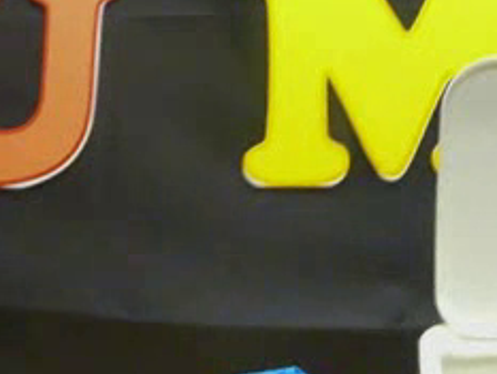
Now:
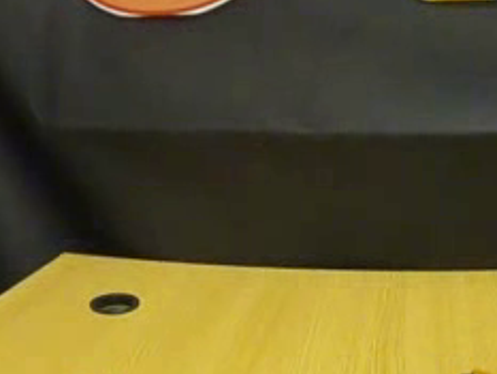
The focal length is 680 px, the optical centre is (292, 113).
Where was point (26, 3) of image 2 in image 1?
out of view
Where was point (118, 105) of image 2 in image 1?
out of view
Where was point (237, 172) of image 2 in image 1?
[62, 349]
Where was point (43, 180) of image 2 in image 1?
out of view
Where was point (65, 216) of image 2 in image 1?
out of view
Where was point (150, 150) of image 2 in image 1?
out of view
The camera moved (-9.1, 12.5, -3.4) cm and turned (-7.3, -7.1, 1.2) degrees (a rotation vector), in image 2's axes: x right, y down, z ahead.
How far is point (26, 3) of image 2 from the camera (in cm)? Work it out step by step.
Match in image 1: out of view, so can't triangulate
Depth ~ 75.6 cm
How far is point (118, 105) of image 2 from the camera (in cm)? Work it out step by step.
Match in image 1: out of view, so can't triangulate
Depth ~ 74.6 cm
